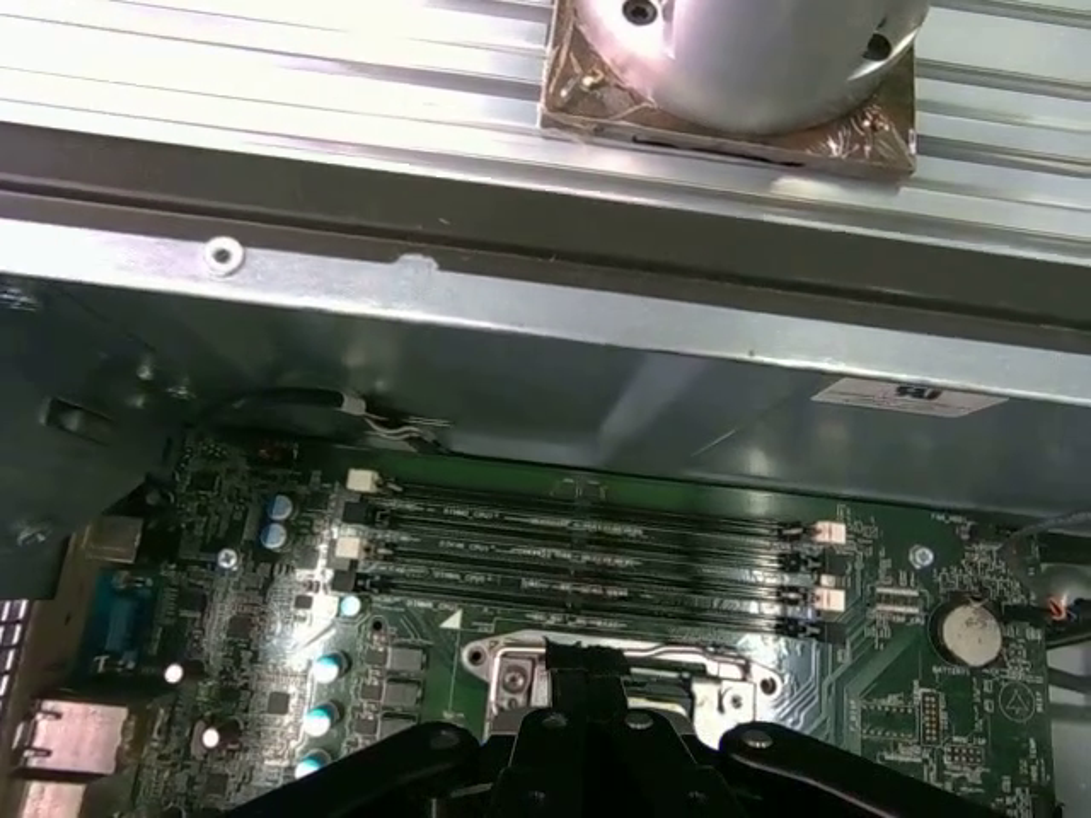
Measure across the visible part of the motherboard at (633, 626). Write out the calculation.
Physical size ≈ 30.6 cm
Opposite edges: (89, 626), (1040, 627)
Size in pixels = √((1040 - 89)² + (627 - 626)²) = 951 px
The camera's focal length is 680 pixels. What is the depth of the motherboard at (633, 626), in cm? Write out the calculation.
Depth = focal length · physical size / size in pixels = 680 · 30.6 / 951 = 21.9 cm
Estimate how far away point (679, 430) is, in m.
0.172
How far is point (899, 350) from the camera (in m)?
0.084
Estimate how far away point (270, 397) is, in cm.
17.0
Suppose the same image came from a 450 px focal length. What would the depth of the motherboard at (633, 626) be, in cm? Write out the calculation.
Depth = focal length · physical size / size in pixels = 450 · 30.6 / 951 = 14.5 cm
